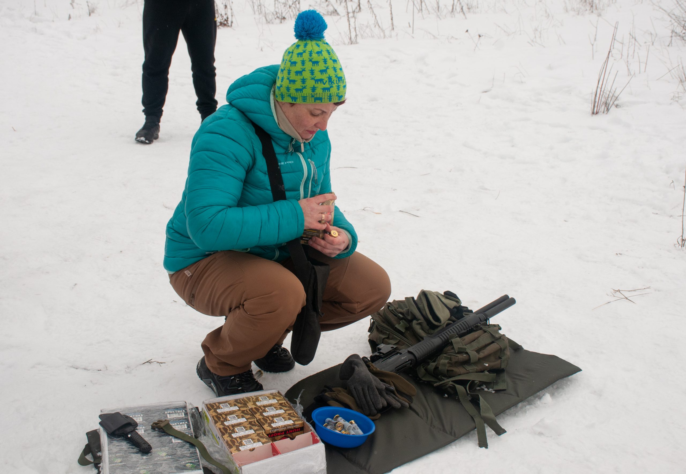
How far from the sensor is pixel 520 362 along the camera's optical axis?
7.66 feet

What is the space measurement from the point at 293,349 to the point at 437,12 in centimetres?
761

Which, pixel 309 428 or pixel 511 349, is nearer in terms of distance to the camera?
pixel 309 428

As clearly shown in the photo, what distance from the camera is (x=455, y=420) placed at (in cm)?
200

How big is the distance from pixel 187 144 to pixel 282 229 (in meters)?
3.23

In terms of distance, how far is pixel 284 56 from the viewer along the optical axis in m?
1.81

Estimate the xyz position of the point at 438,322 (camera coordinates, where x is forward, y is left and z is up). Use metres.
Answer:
(2.44, -0.46, -0.41)

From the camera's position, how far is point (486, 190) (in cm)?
414

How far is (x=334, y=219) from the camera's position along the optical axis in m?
2.18

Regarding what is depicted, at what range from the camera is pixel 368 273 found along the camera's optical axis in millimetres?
2227

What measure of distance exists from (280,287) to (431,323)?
3.06ft

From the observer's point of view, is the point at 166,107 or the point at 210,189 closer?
the point at 210,189

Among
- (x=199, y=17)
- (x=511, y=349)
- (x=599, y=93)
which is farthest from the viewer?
(x=599, y=93)

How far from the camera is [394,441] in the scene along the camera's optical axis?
6.15 feet

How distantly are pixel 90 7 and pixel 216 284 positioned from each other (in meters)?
8.27

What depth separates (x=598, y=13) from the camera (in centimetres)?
734

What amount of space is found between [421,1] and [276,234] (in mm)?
7786

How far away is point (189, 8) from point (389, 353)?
3379 mm

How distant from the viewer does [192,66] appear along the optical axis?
14.5 ft

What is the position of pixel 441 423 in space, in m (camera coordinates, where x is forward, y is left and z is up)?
(1.99, -0.38, -0.73)

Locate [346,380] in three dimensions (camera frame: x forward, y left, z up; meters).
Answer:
(2.11, -0.02, -0.60)

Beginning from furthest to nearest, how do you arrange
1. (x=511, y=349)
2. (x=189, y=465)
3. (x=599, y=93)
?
(x=599, y=93) → (x=511, y=349) → (x=189, y=465)

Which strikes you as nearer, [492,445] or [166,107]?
[492,445]
